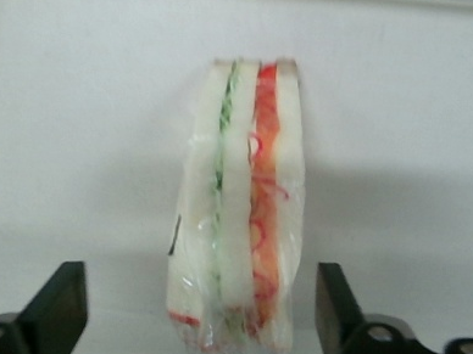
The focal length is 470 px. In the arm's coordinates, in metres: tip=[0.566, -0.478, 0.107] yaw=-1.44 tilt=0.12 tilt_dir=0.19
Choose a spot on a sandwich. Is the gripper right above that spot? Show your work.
Sandwich: pixel (240, 217)
Spot straight below the gripper: (209, 252)
Gap right in the picture: about 0.012 m
Gap up in the picture: about 0.014 m
Picture right, in the arm's axes = (cos(yaw), sin(yaw)) = (cos(-1.44), sin(-1.44)) = (0.130, -0.991)
Picture up, in the arm's axes = (-sin(yaw), cos(yaw)) = (0.991, 0.130)
Move = gap right * picture right + gap up * picture up = 0.012 * (0.130, -0.991) + 0.014 * (0.991, 0.130) = (0.015, -0.010) m
Target = tip + move = (0.566, -0.478) + (0.015, -0.010) = (0.581, -0.488) m
Length of the move = sqrt(0.015^2 + (-0.010)^2) = 0.018 m
Lined up (within 0.02 m)? 0.018 < 0.02, so yes
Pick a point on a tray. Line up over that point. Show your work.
Tray: pixel (456, 142)
Spot straight below the gripper: (209, 252)
Gap right in the picture: about 0.130 m
Gap up in the picture: about 0.037 m
Picture right, in the arm's axes = (cos(yaw), sin(yaw)) = (cos(-1.44), sin(-1.44)) = (0.130, -0.991)
Picture up, in the arm's axes = (-sin(yaw), cos(yaw)) = (0.991, 0.130)
Move = gap right * picture right + gap up * picture up = 0.130 * (0.130, -0.991) + 0.037 * (0.991, 0.130) = (0.054, -0.124) m
Target = tip + move = (0.566, -0.478) + (0.054, -0.124) = (0.620, -0.602) m
Length of the move = sqrt(0.054^2 + (-0.124)^2) = 0.135 m
Lined up to begin with (within 0.02 m)? 0.135 >= 0.02, so no
